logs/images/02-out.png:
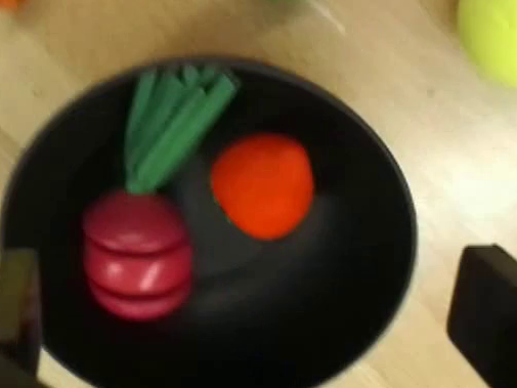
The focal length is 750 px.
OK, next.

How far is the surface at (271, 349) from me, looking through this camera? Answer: 0.365 m
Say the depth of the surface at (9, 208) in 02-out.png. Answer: 0.296 m
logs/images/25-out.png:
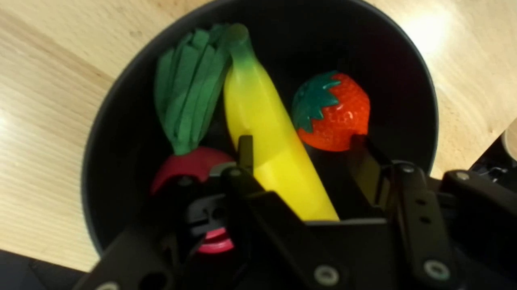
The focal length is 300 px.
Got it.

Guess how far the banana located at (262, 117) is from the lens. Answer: 0.150 m
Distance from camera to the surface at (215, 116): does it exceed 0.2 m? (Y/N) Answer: N
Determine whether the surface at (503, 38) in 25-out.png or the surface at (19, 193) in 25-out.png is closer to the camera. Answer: the surface at (19, 193) in 25-out.png
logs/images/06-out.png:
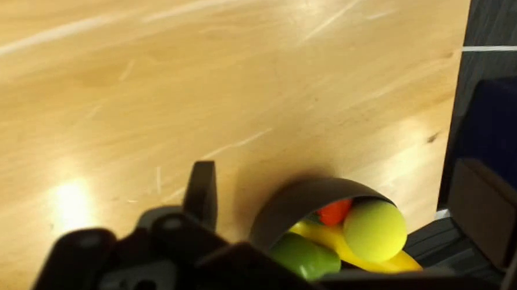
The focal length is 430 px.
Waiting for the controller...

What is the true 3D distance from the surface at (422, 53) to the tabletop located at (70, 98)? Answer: 0.315 m
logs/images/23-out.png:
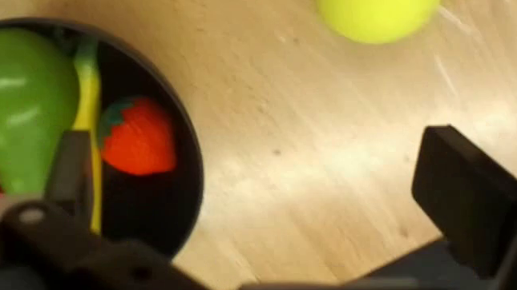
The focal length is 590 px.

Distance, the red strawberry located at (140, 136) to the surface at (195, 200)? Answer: 0.046 m
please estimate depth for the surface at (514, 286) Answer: 0.091 m
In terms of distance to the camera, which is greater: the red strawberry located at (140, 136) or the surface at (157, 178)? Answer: the surface at (157, 178)
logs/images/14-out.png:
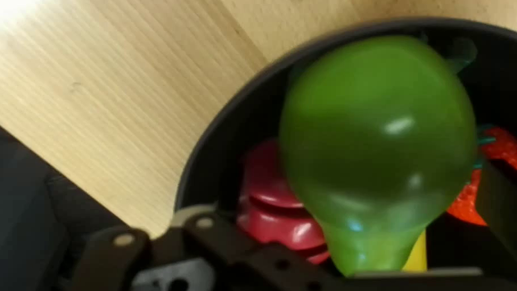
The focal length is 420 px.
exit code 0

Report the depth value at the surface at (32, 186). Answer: 1.196 m
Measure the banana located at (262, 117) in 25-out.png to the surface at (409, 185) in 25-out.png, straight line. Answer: 0.075 m
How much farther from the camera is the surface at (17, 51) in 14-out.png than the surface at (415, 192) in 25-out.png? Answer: 0.101 m
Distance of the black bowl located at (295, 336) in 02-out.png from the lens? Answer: 0.361 m
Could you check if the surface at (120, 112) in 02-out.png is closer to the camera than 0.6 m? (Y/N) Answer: Y
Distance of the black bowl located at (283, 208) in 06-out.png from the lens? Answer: 0.397 m
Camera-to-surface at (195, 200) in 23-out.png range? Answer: 0.316 m
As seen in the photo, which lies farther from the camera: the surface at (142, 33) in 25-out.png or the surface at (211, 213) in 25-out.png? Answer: the surface at (142, 33) in 25-out.png
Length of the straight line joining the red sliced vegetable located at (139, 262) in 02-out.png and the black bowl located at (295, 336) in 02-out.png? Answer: 0.086 m
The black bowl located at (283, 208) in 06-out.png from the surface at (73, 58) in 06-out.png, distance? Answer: 0.216 m
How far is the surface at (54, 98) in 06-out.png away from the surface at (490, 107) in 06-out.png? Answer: 2.131 m
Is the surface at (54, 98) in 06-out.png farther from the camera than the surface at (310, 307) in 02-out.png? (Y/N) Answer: N
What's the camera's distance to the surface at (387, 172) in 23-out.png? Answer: 0.393 m
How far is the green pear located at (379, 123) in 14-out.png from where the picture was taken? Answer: 0.115 m
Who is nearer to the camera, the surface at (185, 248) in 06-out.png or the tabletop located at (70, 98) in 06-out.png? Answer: the surface at (185, 248) in 06-out.png
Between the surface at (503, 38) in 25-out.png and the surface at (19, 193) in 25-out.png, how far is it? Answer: 0.349 m
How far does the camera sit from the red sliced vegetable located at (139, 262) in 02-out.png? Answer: 0.327 m
